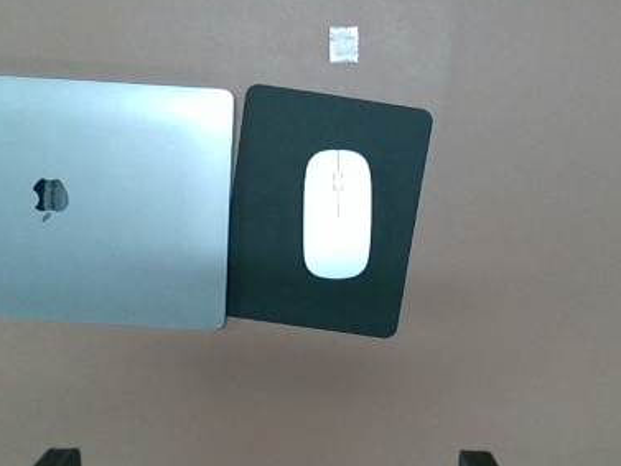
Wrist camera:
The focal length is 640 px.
Tell me how far it is between the spot at (43, 125) and the spot at (20, 272). (in centimeters) A rough figure will do. Digits only.
Answer:
13
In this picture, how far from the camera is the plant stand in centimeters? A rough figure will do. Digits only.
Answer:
Not in view.
How far is the mouse at (338, 213) to the spot at (193, 366) in centimeters? A rough figure will do. Digits only.
Answer:
19
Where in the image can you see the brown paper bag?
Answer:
No brown paper bag in this image.
